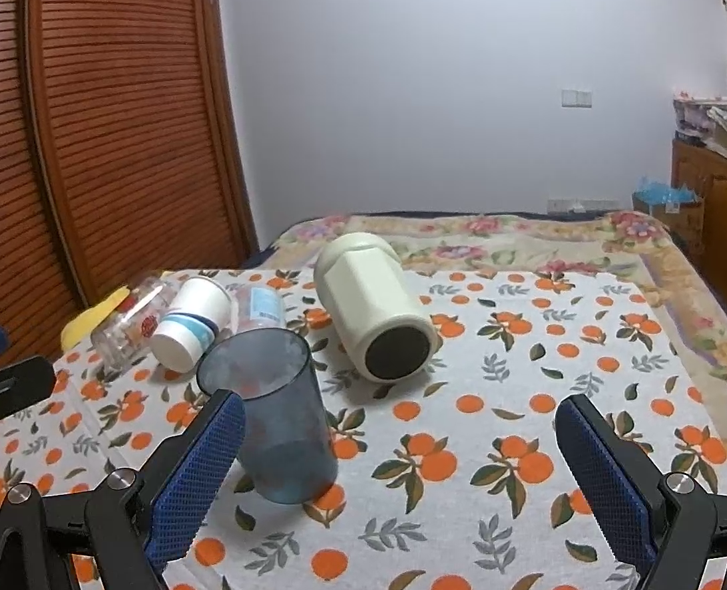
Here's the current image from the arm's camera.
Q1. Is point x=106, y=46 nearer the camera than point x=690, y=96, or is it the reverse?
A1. point x=106, y=46

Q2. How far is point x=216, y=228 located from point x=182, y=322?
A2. ~43.2 inches

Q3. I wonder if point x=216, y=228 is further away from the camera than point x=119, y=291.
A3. yes

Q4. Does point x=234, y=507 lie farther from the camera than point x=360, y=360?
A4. no

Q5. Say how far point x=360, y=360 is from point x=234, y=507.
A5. ~5.8 inches

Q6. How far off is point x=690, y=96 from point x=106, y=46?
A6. ~102.4 inches

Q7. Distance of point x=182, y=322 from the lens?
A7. ~14.6 inches

